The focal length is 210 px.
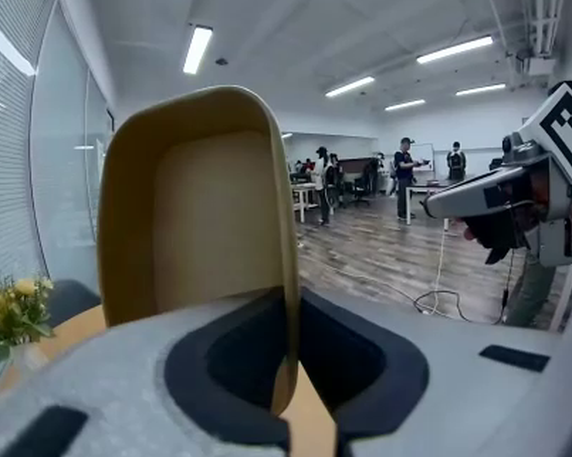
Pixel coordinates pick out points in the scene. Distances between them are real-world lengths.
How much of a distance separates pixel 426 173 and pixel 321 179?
3593mm

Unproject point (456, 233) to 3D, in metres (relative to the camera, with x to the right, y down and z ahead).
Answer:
(2.899, 0.200, 3.151)

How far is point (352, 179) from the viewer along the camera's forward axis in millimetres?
5961

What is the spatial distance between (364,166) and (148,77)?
5.769 metres

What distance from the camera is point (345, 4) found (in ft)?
6.931

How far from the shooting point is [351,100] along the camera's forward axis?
214.36 inches

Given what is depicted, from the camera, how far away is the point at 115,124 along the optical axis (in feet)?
9.835

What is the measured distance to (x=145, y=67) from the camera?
288.7 centimetres

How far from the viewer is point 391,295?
78.50 inches

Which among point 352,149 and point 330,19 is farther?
point 352,149

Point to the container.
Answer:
(199, 213)

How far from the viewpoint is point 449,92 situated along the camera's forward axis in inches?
170.36

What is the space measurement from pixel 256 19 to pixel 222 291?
4103 mm

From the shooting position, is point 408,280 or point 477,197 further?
point 408,280

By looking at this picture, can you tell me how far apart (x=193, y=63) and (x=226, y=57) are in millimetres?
1548

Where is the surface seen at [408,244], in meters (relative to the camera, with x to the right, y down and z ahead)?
(1.848, 0.301, 3.056)

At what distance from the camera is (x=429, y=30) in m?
2.389

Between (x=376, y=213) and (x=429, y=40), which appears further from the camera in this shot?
(x=376, y=213)
